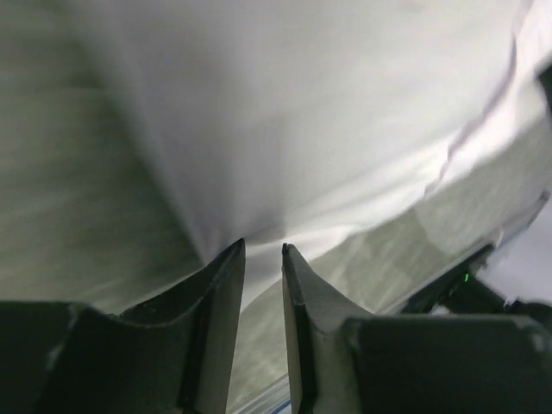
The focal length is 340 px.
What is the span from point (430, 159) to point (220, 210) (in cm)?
15.4

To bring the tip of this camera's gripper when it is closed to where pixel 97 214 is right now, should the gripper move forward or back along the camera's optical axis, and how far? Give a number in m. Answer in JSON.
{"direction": "back", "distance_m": 0.045}

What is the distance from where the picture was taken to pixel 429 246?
0.333 meters

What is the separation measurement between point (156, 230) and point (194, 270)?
1.28 inches

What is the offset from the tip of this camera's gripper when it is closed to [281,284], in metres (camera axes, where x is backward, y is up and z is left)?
(-0.050, -0.027, -0.010)

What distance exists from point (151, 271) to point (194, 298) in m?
0.055

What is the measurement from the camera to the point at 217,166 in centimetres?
12.3

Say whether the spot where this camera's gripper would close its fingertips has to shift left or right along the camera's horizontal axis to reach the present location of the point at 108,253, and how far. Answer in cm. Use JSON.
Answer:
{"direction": "left", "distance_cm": 5.1}

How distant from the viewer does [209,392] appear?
0.089m

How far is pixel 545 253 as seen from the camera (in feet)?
2.076

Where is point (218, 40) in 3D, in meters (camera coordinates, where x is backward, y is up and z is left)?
(-0.096, 0.048, 0.016)

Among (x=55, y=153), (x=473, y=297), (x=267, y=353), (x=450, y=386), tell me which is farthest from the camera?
(x=473, y=297)

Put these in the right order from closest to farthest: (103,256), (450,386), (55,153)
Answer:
(450,386) → (55,153) → (103,256)

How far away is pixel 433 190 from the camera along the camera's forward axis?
251mm

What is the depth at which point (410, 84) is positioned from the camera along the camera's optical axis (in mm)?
163

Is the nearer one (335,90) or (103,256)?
(103,256)

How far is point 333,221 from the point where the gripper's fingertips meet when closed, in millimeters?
59

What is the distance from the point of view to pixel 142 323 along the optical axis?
62 millimetres

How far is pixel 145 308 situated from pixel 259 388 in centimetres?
24.5

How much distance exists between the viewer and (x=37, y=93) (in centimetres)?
7.7

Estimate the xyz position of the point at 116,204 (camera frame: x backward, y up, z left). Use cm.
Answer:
(-10.6, 0.1, 5.0)

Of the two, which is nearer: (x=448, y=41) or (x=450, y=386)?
(x=450, y=386)

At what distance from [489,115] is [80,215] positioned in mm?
256

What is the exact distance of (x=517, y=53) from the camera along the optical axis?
0.207m

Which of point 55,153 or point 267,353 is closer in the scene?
point 55,153

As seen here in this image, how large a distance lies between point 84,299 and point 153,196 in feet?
0.153

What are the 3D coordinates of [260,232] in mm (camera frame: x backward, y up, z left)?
(-161, -11, 7)
